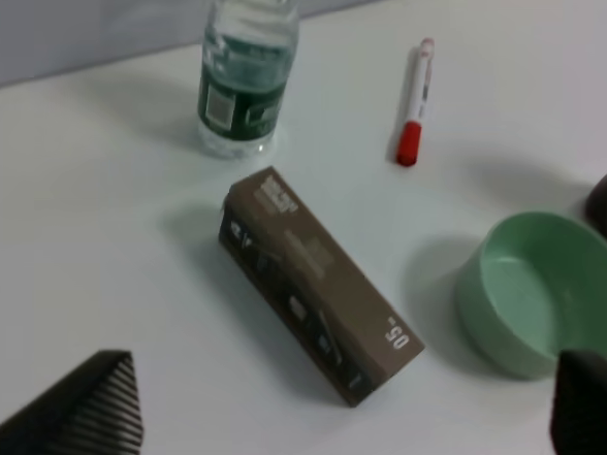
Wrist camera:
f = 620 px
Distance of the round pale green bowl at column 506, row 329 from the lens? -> About 39.2 cm from the camera.
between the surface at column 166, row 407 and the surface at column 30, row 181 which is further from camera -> The more distant is the surface at column 30, row 181.
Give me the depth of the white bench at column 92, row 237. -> Looks like 39.7 cm.
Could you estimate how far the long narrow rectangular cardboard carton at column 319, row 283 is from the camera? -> 36.5 cm from the camera.
